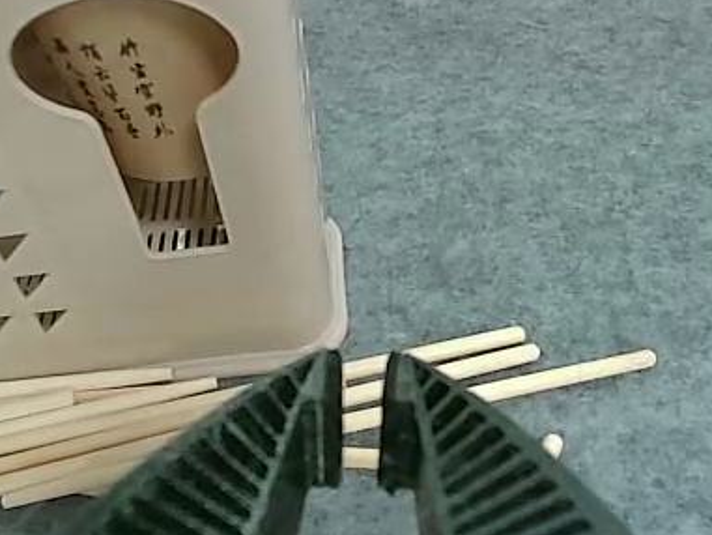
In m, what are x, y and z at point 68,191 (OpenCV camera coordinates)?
(-0.071, -0.019, 0.212)

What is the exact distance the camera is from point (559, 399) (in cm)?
25.3

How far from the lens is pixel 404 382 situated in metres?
0.126

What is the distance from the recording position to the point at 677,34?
0.382 meters

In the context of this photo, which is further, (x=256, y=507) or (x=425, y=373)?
(x=425, y=373)

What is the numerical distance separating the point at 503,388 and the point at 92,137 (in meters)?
0.135

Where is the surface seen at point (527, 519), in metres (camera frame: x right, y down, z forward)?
(0.019, 0.028, 0.096)

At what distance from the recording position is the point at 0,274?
0.233 meters

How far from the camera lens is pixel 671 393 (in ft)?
0.820

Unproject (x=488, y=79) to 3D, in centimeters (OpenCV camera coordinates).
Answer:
(5.9, -8.4, 37.1)

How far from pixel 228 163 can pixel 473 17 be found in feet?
0.781

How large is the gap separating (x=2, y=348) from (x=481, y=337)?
0.471 ft

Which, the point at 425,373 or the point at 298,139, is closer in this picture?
the point at 425,373

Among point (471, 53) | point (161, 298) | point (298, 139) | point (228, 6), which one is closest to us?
point (228, 6)

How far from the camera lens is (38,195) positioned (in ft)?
0.698

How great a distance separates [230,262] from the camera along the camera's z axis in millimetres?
237

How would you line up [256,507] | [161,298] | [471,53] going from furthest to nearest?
[471,53] → [161,298] → [256,507]

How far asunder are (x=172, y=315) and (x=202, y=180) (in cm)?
4.5

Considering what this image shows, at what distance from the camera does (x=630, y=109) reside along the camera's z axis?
13.64 inches

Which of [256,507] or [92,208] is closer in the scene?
[256,507]

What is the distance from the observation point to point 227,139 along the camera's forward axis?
20.4cm

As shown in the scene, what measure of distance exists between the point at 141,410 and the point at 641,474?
14.4 cm
